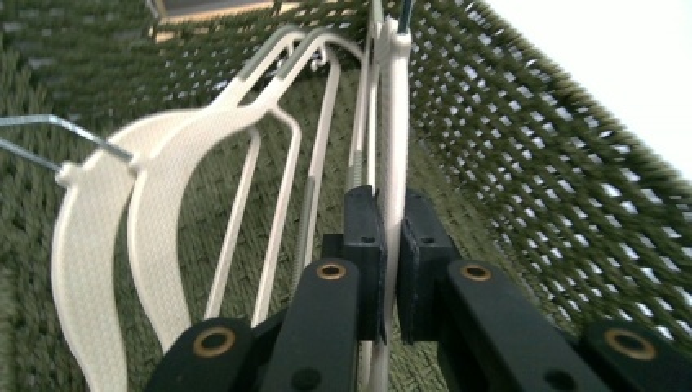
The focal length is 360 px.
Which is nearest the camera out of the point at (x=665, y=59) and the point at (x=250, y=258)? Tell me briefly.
The point at (x=250, y=258).
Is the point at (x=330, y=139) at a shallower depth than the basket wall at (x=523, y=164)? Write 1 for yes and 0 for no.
0
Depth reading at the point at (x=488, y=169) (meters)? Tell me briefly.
Approximately 0.233 meters.
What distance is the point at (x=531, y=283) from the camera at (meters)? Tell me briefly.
That's 0.231 meters.
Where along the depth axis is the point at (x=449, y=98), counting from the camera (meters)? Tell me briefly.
I'd say 0.244 meters.
